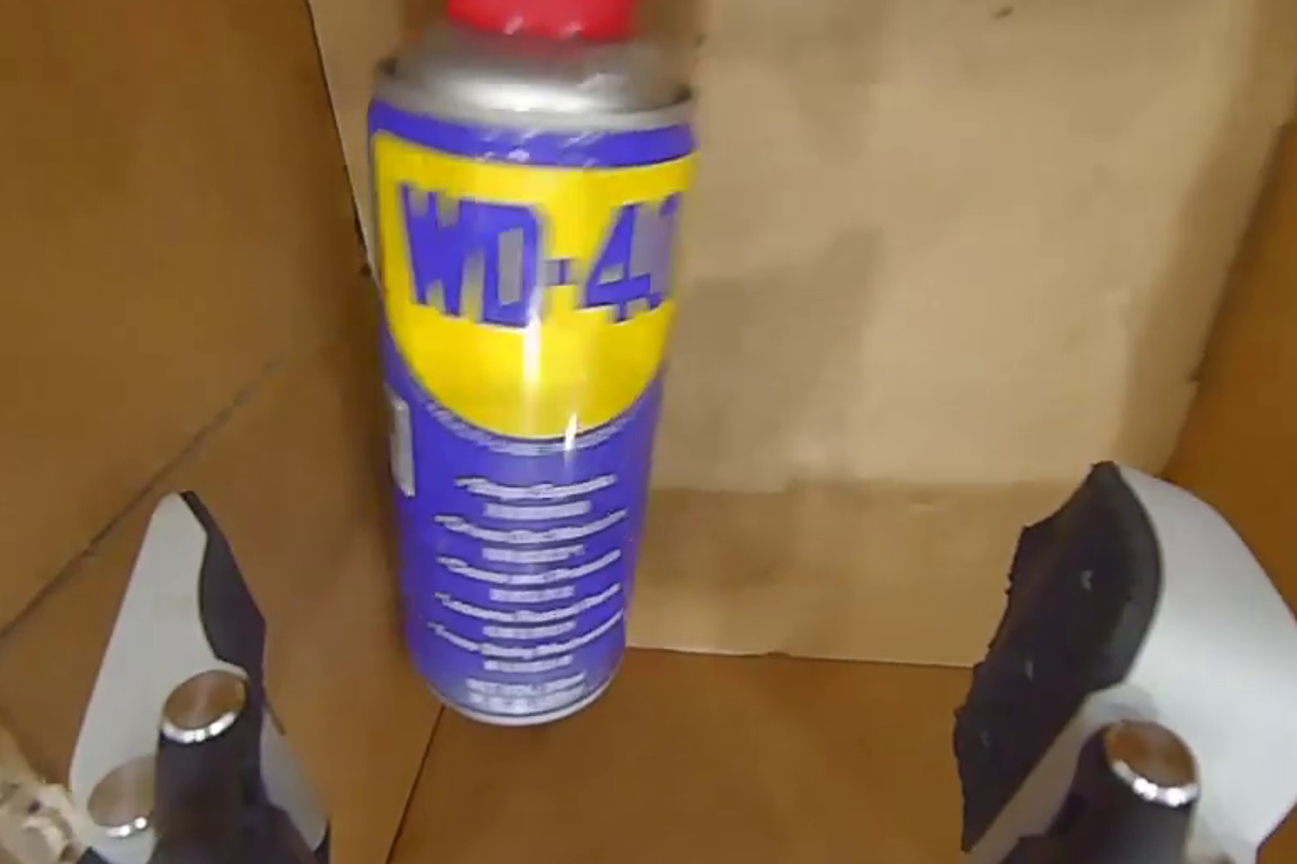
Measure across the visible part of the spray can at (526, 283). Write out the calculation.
Real size ≈ 5.5 cm
Endpoints: (380, 283), (672, 283)
Size in pixels = 672 - 380 = 292 px
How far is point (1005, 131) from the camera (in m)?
0.177
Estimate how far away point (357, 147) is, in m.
0.198
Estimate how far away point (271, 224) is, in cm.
16.6
